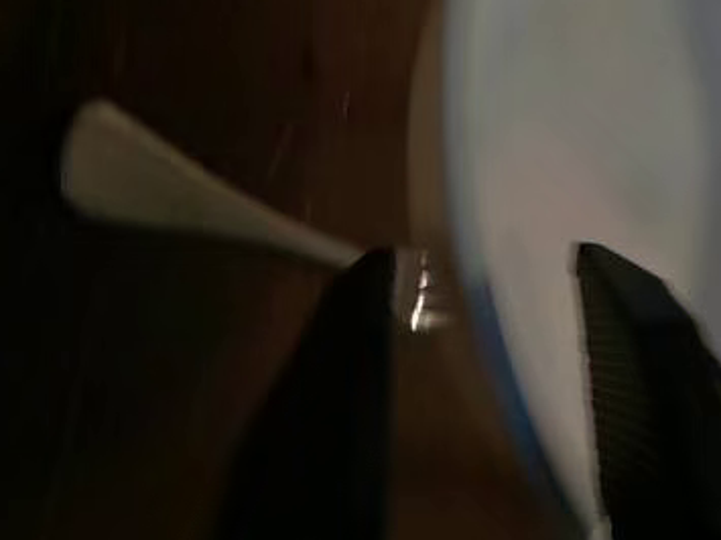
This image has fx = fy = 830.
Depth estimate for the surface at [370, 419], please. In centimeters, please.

8.1 cm.

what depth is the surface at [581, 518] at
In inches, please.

3.9 in.

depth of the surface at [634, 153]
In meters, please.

0.153 m.

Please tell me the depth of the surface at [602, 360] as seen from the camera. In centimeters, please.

8.7 cm.

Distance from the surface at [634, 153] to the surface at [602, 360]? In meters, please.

0.078 m.

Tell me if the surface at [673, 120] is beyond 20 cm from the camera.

No.

